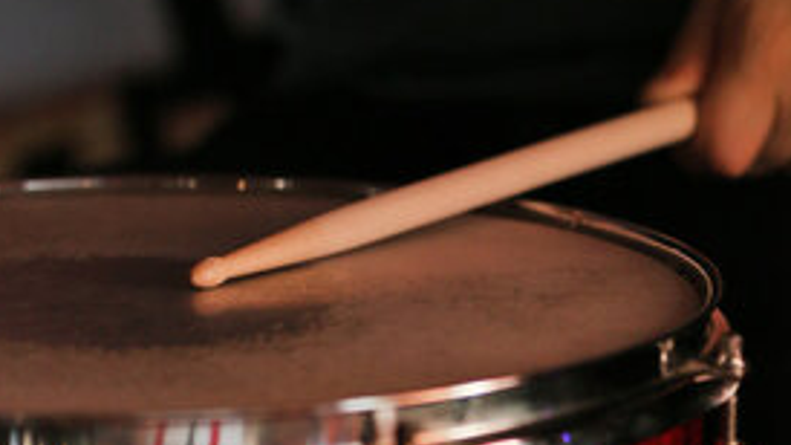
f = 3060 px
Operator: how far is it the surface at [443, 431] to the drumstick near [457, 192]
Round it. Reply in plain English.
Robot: Around 0.16 m.
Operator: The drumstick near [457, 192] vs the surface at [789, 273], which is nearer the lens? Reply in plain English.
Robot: The closer one is the drumstick near [457, 192].
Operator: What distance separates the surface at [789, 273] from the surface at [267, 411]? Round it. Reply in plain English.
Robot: Best guess: 0.39 m.
